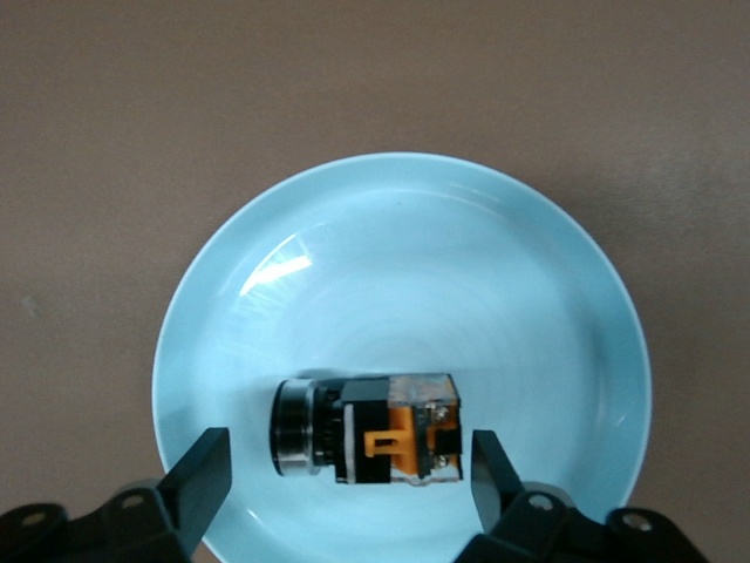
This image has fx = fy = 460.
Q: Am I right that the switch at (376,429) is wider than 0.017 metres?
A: yep
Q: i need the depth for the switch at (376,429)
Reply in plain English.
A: The switch at (376,429) appears at a camera distance of 0.151 metres.
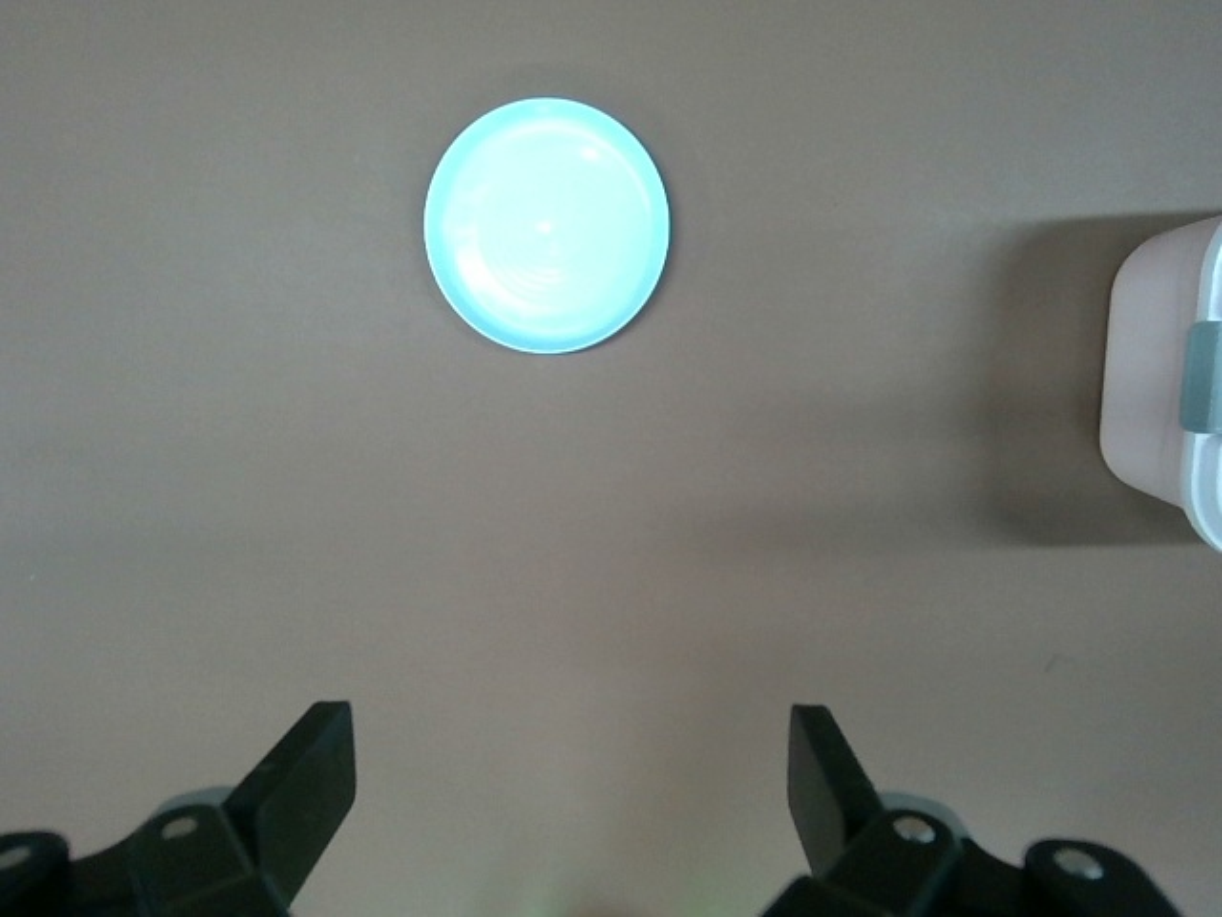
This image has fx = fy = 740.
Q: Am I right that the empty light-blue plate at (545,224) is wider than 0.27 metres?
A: nope
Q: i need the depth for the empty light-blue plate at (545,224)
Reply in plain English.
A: The empty light-blue plate at (545,224) appears at a camera distance of 0.568 metres.
